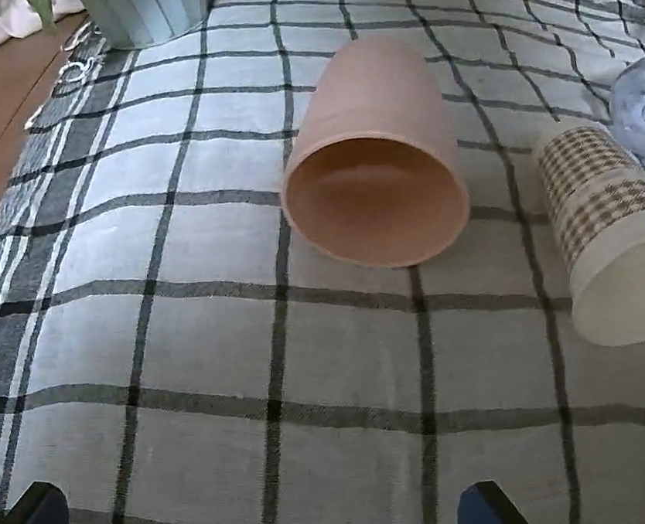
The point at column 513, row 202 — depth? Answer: 239 millimeters.
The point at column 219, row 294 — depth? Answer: 209 millimeters.
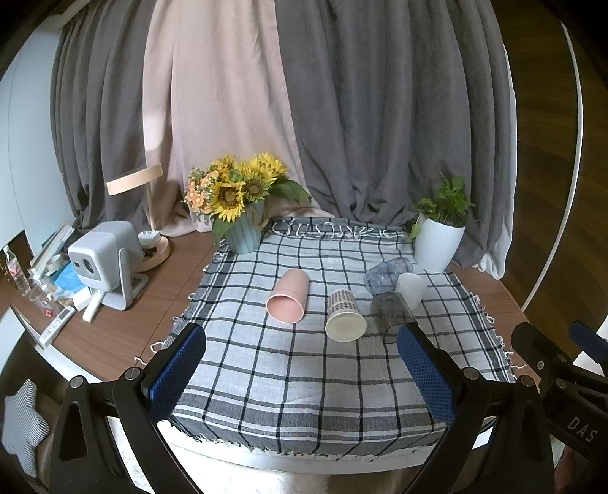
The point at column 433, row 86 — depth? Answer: 446 millimeters.
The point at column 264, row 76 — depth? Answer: 497 millimeters.
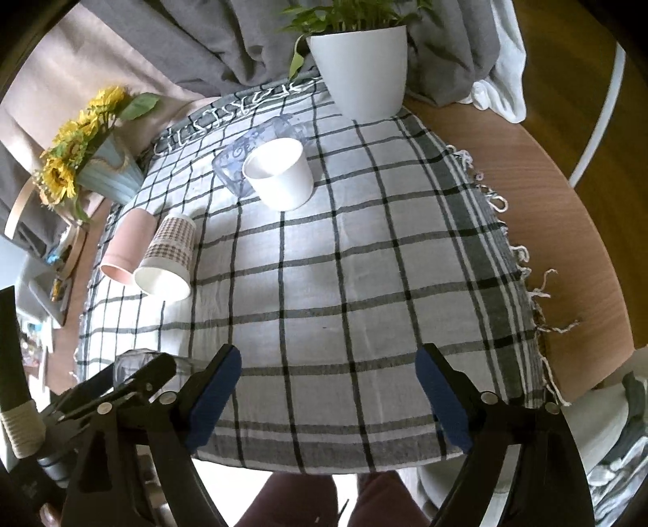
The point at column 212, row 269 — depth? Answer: 274 millimeters.
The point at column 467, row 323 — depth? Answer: 188 millimeters.
